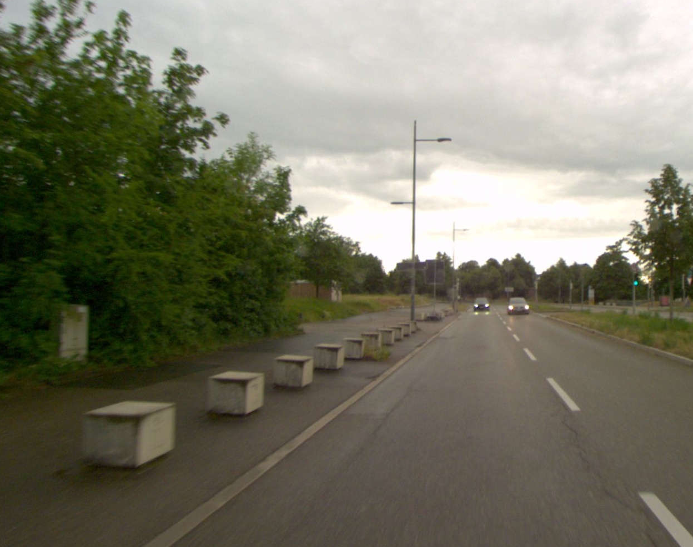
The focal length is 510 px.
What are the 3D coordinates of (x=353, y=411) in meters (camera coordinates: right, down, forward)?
(0.18, 2.11, 7.70)

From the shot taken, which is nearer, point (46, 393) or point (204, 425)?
point (204, 425)

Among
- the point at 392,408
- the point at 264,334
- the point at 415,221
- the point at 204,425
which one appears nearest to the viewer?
the point at 204,425

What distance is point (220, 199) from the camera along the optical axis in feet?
44.9

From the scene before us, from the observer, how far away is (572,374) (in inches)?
402

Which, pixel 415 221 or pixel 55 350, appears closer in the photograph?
pixel 55 350

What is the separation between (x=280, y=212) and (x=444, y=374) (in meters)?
9.58

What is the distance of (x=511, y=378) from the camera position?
1020 centimetres

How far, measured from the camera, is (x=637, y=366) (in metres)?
10.9

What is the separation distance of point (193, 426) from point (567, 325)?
23746 mm

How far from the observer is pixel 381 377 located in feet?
35.6

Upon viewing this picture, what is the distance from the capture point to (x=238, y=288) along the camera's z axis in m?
15.7

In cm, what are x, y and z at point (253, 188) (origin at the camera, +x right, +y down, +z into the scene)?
(-296, -294, 1922)

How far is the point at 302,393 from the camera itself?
28.2 ft

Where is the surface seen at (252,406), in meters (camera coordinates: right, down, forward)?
(-1.11, 1.75, 6.89)

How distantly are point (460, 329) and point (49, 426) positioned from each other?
21.1m

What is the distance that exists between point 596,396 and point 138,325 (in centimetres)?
875

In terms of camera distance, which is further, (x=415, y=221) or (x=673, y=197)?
(x=415, y=221)

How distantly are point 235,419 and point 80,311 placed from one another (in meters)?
6.18

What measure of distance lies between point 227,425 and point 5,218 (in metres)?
6.45

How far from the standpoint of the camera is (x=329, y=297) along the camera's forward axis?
149 feet

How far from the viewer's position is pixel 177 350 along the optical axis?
1325cm

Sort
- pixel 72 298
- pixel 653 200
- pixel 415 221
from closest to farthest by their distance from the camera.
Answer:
1. pixel 72 298
2. pixel 653 200
3. pixel 415 221
